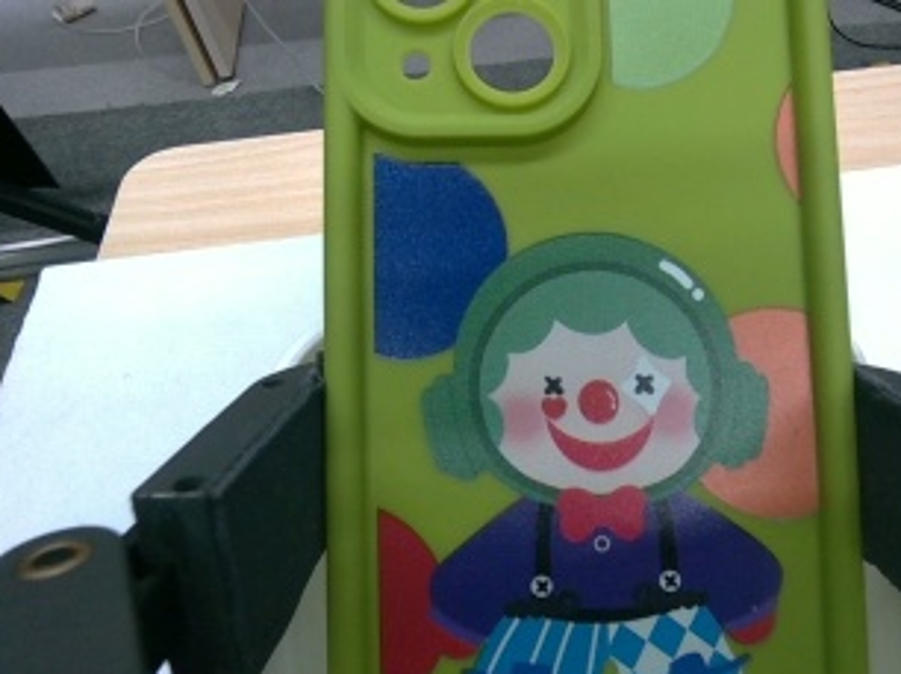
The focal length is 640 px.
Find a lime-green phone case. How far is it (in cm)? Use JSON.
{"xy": [590, 369], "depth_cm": 9.2}
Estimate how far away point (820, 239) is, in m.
0.093
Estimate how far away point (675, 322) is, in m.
0.092
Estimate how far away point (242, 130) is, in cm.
136.1
